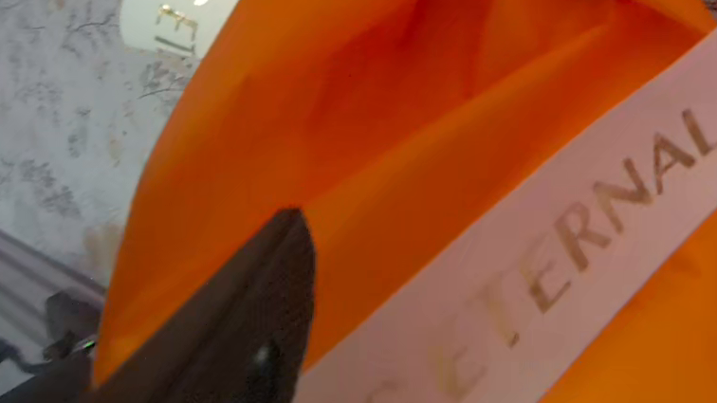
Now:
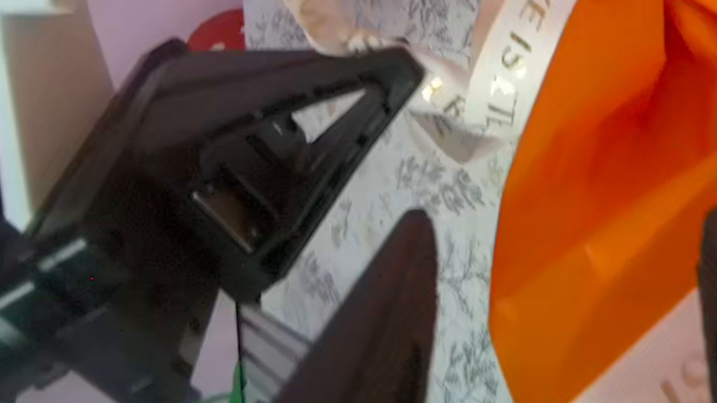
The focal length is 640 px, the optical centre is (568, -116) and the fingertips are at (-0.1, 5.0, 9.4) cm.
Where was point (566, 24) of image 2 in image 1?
out of view
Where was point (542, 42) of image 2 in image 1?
out of view
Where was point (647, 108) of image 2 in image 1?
[406, 29]
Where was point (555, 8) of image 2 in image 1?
out of view
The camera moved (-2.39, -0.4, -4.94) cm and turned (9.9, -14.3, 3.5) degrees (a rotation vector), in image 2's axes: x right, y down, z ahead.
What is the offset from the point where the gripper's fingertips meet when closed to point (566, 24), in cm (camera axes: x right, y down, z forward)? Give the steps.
In image 1: out of view, so can't triangulate
Depth by eye ≈ 19.3 cm
Right of the camera ≈ -0.1 cm
Down from the camera ≈ 4.0 cm
Offset = (right, down, depth) - fingertips = (-0.1, 4.0, 19.3) - (-0.1, 5.0, 9.4) = (0.0, -1.0, 9.9) cm
Between the fingers? no
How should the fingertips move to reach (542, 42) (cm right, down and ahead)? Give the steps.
In image 1: out of view, so can't triangulate
Depth by eye ≈ 19.2 cm
Right of the camera ≈ -0.8 cm
Down from the camera ≈ 4.4 cm
Offset = (right, down, depth) - fingertips = (-0.8, 4.4, 19.2) - (-0.1, 5.0, 9.4) = (-0.7, -0.6, 9.8) cm
Between the fingers? no
